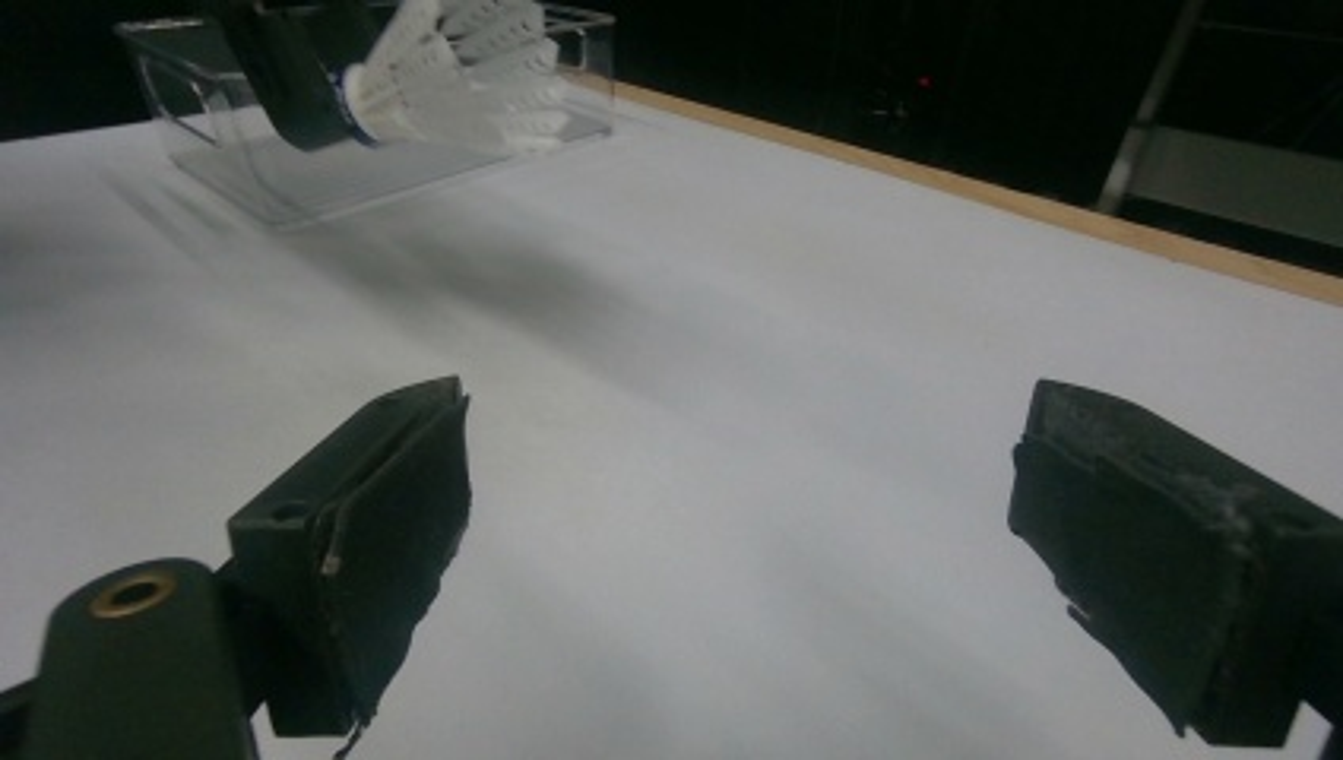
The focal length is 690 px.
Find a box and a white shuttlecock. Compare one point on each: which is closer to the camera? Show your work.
Box: pixel (292, 185), depth ≈ 35.6 cm
White shuttlecock: pixel (454, 87), depth ≈ 20.4 cm
Compare the depths: 20.4 < 35.6
Closer to the camera: white shuttlecock
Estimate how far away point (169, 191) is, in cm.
39.8
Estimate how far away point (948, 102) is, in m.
1.576
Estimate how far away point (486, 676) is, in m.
0.167
